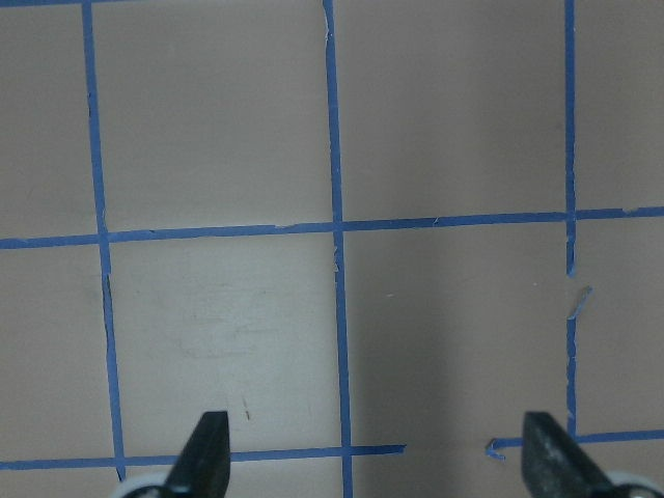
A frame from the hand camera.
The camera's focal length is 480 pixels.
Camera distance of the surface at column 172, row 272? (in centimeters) Depth: 49.9 cm.
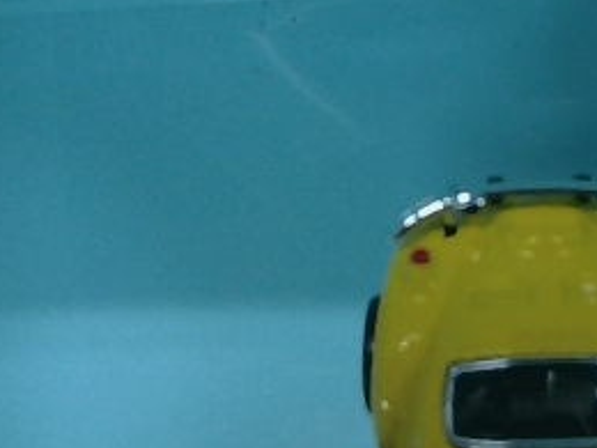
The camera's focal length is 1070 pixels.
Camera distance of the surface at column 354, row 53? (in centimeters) Depth: 19.0 cm.
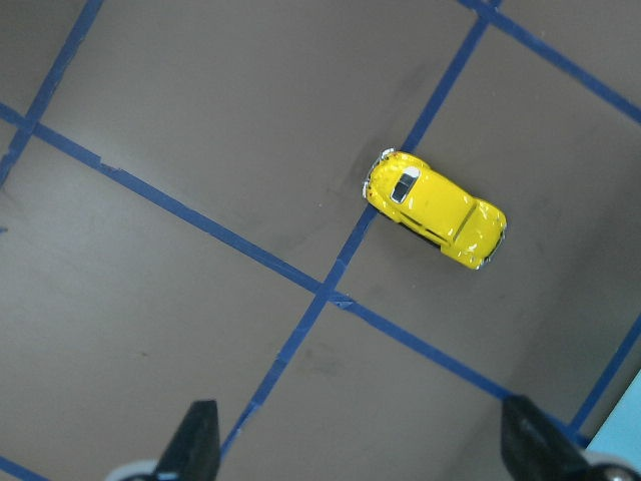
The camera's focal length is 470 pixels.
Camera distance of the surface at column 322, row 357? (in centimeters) Depth: 36.4 cm.
